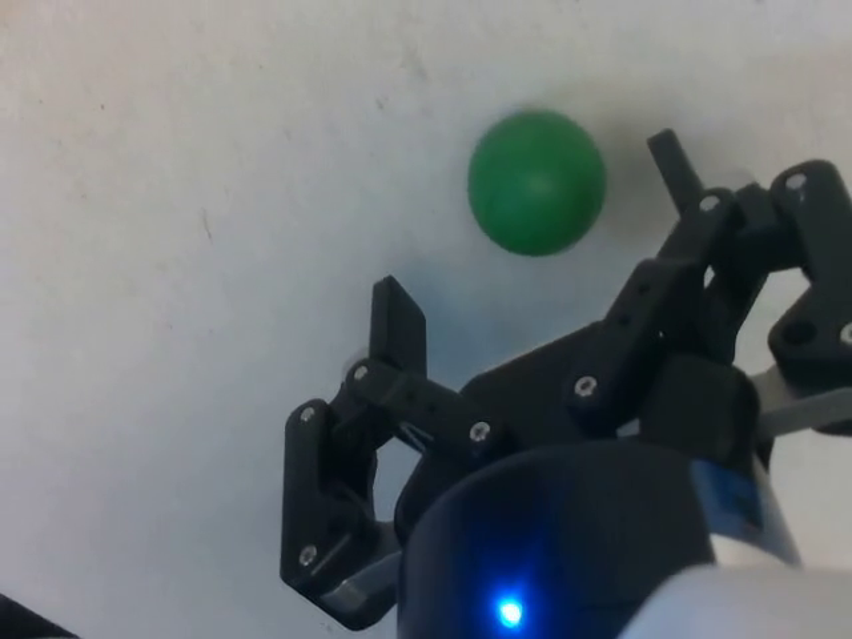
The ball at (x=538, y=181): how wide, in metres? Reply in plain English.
The real-world width of the ball at (x=538, y=181) is close to 0.042 metres.

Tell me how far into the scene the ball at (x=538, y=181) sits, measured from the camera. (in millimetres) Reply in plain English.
Relative to the camera, the ball at (x=538, y=181) sits at a depth of 233 millimetres.

